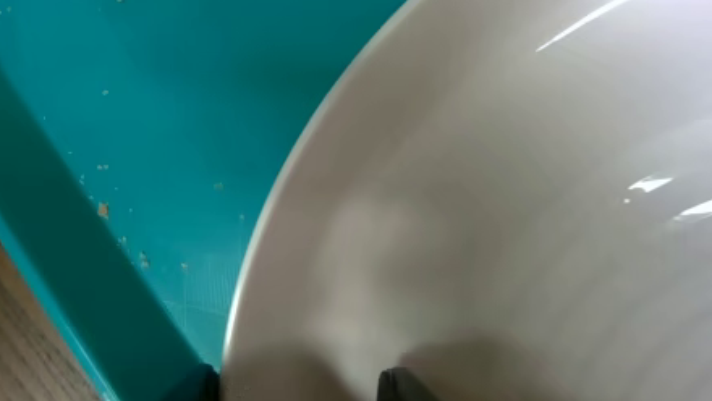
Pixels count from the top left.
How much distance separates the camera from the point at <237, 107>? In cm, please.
Around 10.8 cm

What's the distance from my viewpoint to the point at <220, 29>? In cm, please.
Around 10.7 cm

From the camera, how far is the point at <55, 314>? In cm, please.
Around 10.3 cm

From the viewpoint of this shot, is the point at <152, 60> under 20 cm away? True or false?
True

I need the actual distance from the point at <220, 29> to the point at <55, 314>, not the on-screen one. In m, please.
Around 0.069 m

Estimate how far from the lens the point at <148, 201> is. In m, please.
Around 0.115 m

